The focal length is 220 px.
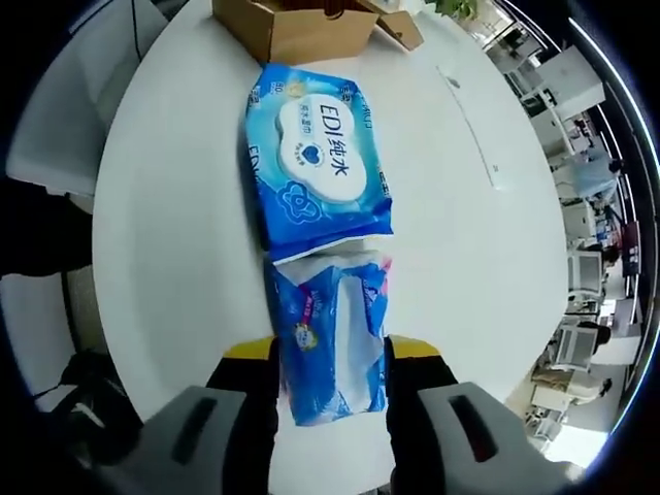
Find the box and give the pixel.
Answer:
(294,26)

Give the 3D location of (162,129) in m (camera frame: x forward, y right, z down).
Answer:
(0.160, -0.186, -0.126)

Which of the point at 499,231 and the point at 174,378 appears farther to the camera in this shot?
the point at 499,231

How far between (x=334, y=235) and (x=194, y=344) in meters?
0.16

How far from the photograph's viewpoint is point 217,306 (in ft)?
0.53

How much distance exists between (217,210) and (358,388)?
182 mm

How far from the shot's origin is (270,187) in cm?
14.2

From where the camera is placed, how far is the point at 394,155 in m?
0.23

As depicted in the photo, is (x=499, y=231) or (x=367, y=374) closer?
(x=367, y=374)

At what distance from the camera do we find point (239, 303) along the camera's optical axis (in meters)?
0.17

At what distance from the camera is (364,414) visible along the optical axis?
183 millimetres

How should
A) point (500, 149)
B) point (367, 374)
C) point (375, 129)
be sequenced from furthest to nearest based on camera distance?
1. point (500, 149)
2. point (375, 129)
3. point (367, 374)

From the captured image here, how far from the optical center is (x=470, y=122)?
0.30 m

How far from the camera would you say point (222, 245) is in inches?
6.68

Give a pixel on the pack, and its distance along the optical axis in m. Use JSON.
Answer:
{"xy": [318, 155], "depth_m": 0.158}

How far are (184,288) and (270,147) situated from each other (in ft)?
0.45

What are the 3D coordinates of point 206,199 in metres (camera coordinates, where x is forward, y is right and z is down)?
(0.170, -0.111, -0.040)

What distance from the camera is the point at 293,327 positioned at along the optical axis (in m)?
0.13

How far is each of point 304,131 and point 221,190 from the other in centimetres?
9.0
